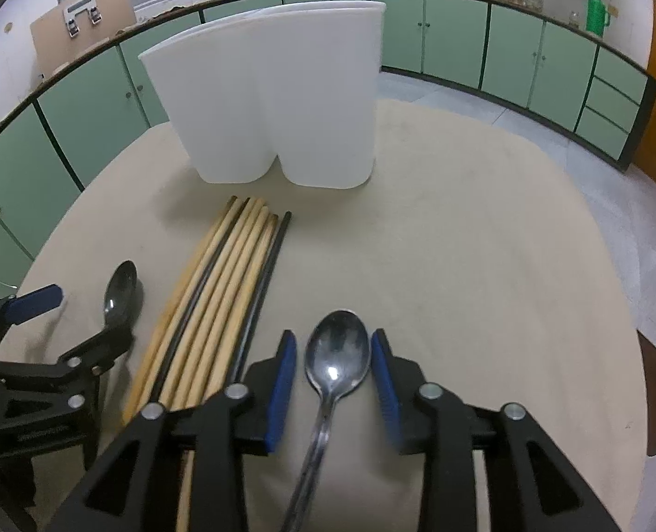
Prompt: Depth-wise, which is further back, the round beige table @ (495, 268) or the metal spoon @ (337, 351)? Reply in plain English.
Response: Comparing how far the round beige table @ (495, 268) and the metal spoon @ (337, 351) are from the camera, the farther is the round beige table.

Prompt: Give an estimate of the distance between the round beige table @ (495, 268) and the white two-compartment holder @ (282, 92). Give it in inches. Reply in plain English.
Response: The actual distance between the round beige table @ (495, 268) and the white two-compartment holder @ (282, 92) is close to 6.1 inches.

Prompt: Of the two, the point at (342, 285) and the point at (447, 356), which one is farther back? Reply in plain English.
Response: Measured from the camera, the farther of the point at (342, 285) and the point at (447, 356) is the point at (342, 285).

Prompt: how far away is the point at (384, 347) from the camera in this shot
Give it in inches. Reply in plain English.
Response: The camera is separated from the point at (384, 347) by 4.2 inches.

Prompt: What's the z-distance of the white two-compartment holder @ (282, 92) from the camera? Give it in inches. Reply in plain English.
Response: In this image, the depth of the white two-compartment holder @ (282, 92) is roughly 5.2 inches.

Prompt: Estimate the distance from the camera to the point at (430, 238). Give it in inches. Reply in plain English.
Response: The point at (430, 238) sits 6.3 inches from the camera.

Prompt: Does the gap between the lens and the point at (368, 194) exceed 4 inches? (yes/no)
Response: yes

Prompt: What's the camera's distance to the point at (385, 76)? Give it in inches. Reply in plain English.
Response: Measured from the camera, the point at (385, 76) is 71.5 inches away.

